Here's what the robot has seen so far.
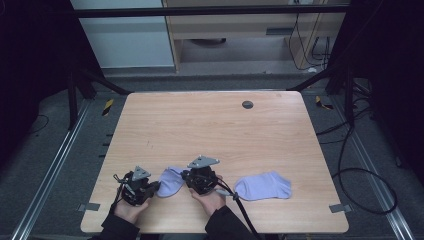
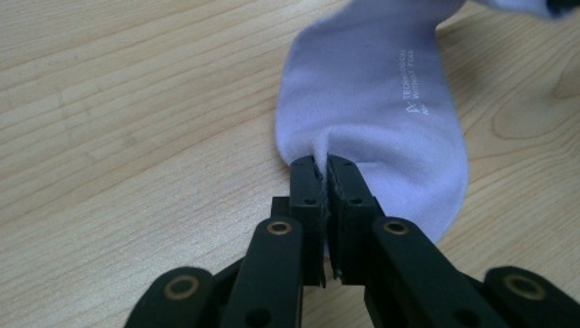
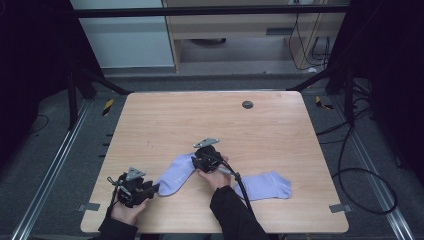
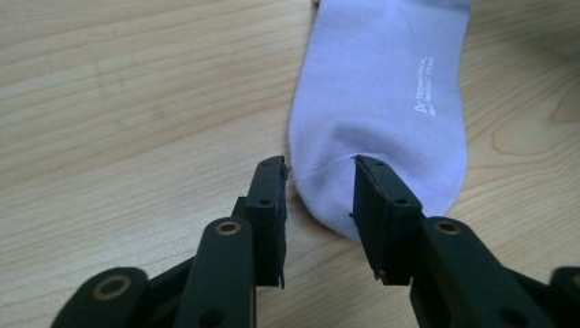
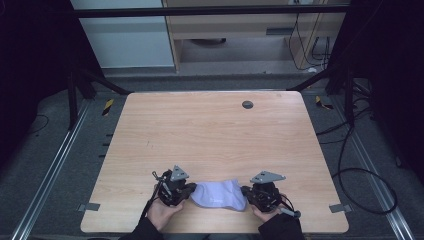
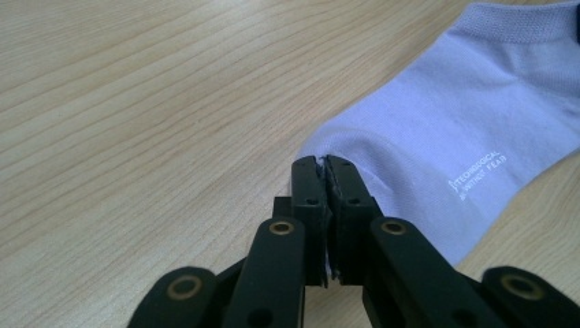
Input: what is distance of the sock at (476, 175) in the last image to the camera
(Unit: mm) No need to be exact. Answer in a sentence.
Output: Looking through the camera, the sock at (476, 175) in the last image is about 137 mm away.
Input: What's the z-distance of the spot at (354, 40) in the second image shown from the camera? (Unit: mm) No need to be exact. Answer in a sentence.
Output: From the look of it, the spot at (354, 40) in the second image shown is 131 mm from the camera.
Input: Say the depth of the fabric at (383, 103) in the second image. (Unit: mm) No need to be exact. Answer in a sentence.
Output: The image puts the fabric at (383, 103) in the second image at a depth of 117 mm.
